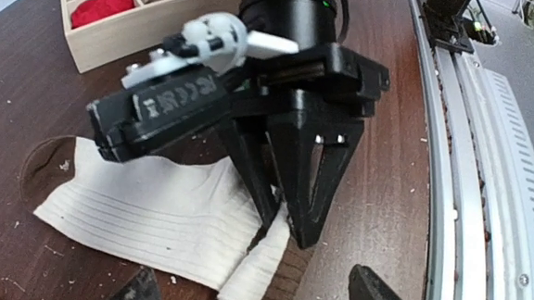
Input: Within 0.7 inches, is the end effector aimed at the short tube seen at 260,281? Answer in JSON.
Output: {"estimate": false}
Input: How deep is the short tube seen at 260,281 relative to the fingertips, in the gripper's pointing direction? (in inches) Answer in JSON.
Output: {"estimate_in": 1.4}
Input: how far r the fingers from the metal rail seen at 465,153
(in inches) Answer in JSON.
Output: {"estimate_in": 9.4}
